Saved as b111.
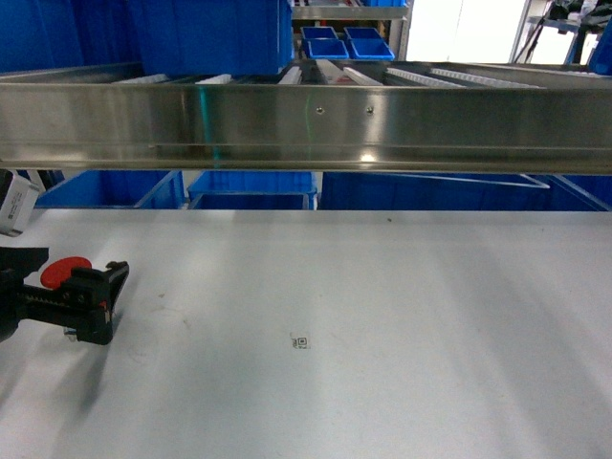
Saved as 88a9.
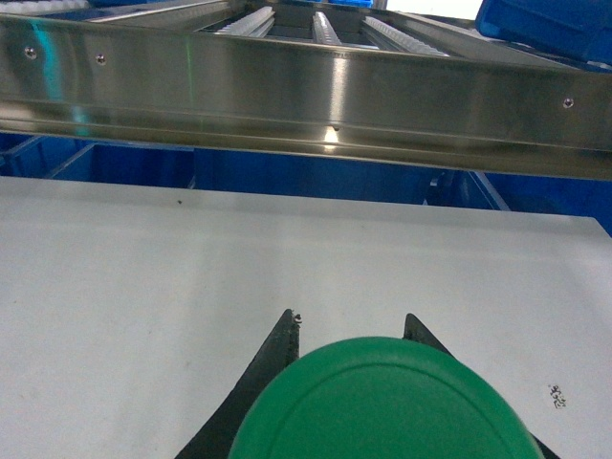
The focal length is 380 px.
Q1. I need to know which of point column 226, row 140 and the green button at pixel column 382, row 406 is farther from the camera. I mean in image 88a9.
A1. point column 226, row 140

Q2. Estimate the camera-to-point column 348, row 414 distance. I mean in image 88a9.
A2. 2.6 in

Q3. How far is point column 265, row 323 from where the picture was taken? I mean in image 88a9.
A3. 12.7 in

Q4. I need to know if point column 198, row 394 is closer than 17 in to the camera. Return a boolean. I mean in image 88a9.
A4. true

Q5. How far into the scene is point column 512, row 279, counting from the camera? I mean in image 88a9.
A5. 15.3 in

